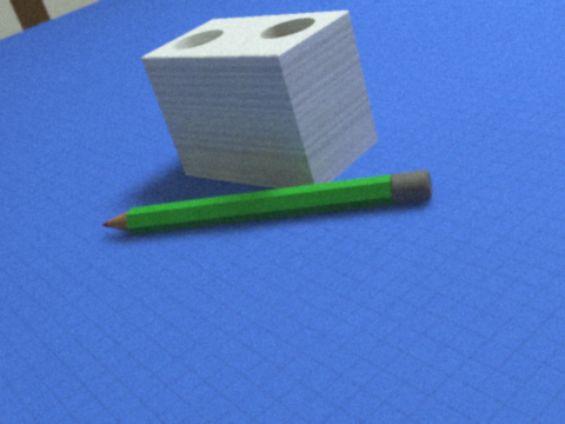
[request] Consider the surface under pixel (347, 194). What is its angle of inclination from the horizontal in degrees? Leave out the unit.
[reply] 61
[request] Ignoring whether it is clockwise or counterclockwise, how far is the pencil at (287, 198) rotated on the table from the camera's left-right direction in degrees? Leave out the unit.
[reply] 14
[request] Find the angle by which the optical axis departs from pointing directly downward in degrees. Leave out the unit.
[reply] 62
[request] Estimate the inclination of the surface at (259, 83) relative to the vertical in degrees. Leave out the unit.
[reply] 0
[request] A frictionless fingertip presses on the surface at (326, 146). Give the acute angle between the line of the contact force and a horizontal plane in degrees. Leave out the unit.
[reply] 0
